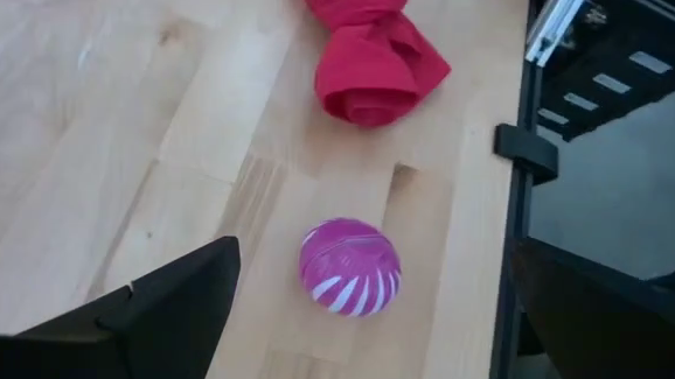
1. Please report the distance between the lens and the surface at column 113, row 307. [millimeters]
66 mm
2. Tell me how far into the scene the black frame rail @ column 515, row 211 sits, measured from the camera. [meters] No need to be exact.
0.27 m
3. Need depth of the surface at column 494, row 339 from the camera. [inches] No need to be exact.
9 in
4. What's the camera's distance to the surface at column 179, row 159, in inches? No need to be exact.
9 in
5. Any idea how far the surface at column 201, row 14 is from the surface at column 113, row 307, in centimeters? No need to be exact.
24 cm
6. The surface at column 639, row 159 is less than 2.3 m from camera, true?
yes
